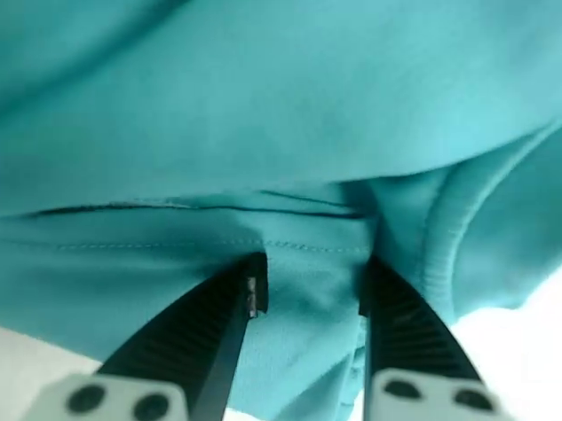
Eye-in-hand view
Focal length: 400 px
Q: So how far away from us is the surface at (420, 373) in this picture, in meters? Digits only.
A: 0.081
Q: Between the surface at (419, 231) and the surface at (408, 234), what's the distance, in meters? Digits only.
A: 0.003
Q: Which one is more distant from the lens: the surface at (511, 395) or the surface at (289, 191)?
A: surface at (511, 395)
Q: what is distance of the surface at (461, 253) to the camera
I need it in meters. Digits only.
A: 0.121
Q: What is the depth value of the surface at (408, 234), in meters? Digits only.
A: 0.121
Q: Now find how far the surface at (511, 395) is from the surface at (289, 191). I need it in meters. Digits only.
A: 0.112
